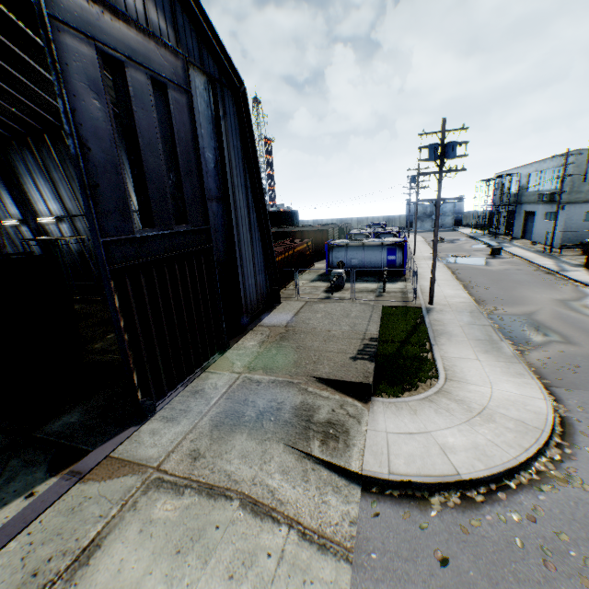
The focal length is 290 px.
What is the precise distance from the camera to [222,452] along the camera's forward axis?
707cm

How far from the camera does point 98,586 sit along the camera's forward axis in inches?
182

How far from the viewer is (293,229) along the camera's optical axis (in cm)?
3769

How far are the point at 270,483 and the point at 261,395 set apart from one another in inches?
120

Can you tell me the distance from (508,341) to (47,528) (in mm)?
16066

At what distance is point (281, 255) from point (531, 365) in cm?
1641

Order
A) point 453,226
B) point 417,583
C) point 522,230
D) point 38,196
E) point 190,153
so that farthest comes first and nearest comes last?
point 453,226 > point 522,230 > point 38,196 > point 190,153 > point 417,583

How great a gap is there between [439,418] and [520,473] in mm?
2035

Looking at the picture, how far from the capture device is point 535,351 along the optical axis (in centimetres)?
1209

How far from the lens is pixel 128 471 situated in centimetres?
670

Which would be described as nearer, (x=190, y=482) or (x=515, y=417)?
(x=190, y=482)

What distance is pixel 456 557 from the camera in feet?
17.4

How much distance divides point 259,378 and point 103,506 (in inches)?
202

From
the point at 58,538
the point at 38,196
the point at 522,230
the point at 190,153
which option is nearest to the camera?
the point at 58,538

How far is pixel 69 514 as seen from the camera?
579 centimetres

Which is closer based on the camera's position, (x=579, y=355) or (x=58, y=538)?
(x=58, y=538)

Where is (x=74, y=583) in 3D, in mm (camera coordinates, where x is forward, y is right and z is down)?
(4668, -3494, 4588)

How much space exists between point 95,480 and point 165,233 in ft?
21.4

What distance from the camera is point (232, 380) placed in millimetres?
10094

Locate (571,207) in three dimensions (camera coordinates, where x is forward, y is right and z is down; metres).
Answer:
(30.75, 28.97, -9.08)

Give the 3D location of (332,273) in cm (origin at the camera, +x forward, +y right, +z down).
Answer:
(2238, 290, -157)

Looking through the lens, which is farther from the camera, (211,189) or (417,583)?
(211,189)

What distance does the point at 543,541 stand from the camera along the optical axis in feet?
17.9
